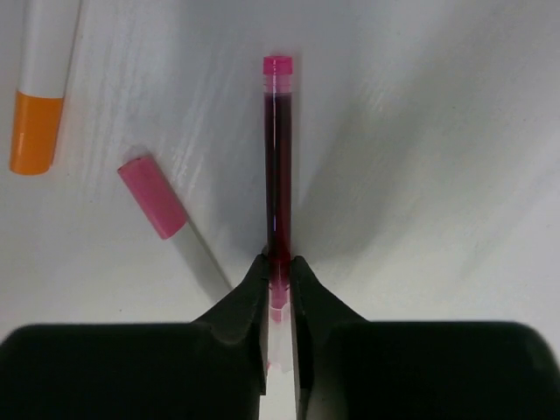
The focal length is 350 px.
Input: What depth does the camera see the spot at x=286, y=183 at? Roughly is fine.
Output: 0.13 m
Input: The spot at x=286, y=183 is how far from the spot at x=341, y=227? Roughly is fine.
Output: 0.03 m
Input: Estimate depth: the spot at x=341, y=227. Roughly is fine.
Output: 0.14 m
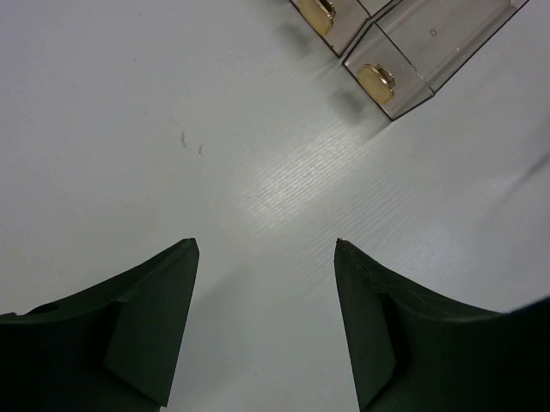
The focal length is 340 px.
Input: What depth does the camera see the spot at x=426, y=260 at? Roughly is fine.
Output: 0.33 m
Input: The spot at x=381, y=239 is how far from the spot at x=153, y=53? Roughly is fine.
Output: 0.27 m
Input: Estimate depth: the spot at x=489, y=235. Roughly is fine.
Output: 0.34 m
